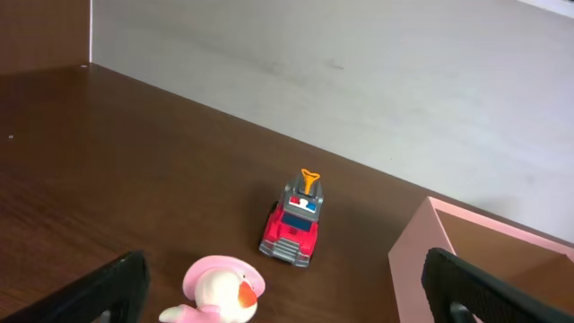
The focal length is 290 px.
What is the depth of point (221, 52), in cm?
59.3
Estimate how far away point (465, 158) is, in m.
0.59
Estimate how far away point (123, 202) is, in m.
0.33
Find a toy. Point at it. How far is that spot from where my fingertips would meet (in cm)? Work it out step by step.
Where the fingertips would meet: pixel (284, 265), depth ≈ 9.5 cm
Toy: pixel (291, 229), depth ≈ 31.2 cm
Forward = object depth − fingertip depth = 31.2 − 9.5 = 21.7 cm
Right of the fingertips ≈ 0.5 cm
Down from the fingertips ≈ 3.8 cm
Straight-line distance = √(forward² + right² + down²) = √(21.7² + 0.5² + 3.8²) = 22.0 cm
